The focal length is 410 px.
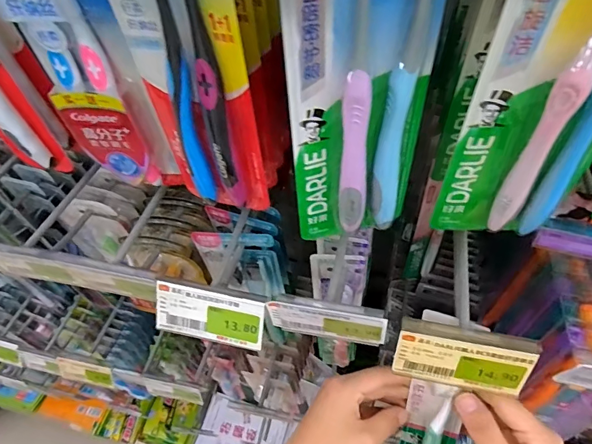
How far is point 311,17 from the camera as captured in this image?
16.2 cm

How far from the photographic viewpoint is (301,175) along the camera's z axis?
22.9 centimetres

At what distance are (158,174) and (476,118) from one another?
211 millimetres

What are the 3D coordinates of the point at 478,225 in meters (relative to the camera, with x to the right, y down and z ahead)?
(0.112, 0.002, 0.252)

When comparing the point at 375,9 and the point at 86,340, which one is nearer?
the point at 375,9

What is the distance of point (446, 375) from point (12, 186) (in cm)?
43.3

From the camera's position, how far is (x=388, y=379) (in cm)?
31.8

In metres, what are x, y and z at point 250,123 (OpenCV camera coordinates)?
(-0.025, -0.054, 0.226)

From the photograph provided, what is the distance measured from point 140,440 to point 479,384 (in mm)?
1085

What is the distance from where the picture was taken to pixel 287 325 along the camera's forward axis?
0.297 metres

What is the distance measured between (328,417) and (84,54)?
28.4 cm

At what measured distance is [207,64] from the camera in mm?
193

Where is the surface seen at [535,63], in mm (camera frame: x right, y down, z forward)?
(98, -65, 167)

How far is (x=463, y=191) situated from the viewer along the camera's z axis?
0.234m

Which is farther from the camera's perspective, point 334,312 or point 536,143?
point 334,312

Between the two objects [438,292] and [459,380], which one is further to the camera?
[438,292]

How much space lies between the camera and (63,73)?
0.231 m

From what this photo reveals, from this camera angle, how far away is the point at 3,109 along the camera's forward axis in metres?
0.275

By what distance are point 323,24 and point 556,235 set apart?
228mm

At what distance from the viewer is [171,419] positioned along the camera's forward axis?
109.5cm

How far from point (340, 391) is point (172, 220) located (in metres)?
0.208

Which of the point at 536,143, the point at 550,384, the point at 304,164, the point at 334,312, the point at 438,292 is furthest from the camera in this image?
the point at 438,292

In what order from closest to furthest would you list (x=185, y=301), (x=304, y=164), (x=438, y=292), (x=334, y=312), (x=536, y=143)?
(x=536, y=143)
(x=304, y=164)
(x=334, y=312)
(x=185, y=301)
(x=438, y=292)
